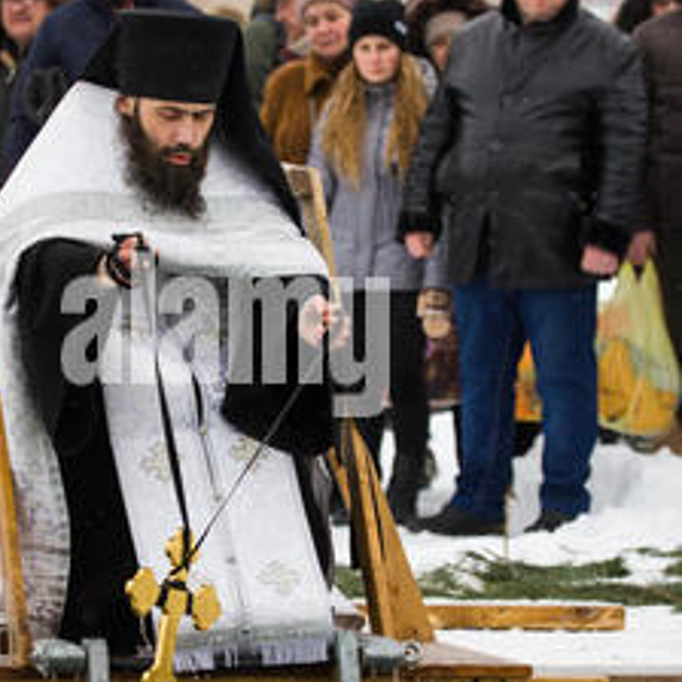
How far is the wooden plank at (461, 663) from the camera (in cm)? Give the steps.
Opposite edges: (412, 657), (533, 671)
Real size ≈ 27.8 cm
Size in the image = sqrt((533 - 412)^2 + (671 - 657)^2) = 122 px
Focal length ≈ 4800 px
Depth = focal length * real size / size in the image = 4800 * 27.8 / 122 = 1093.8 cm
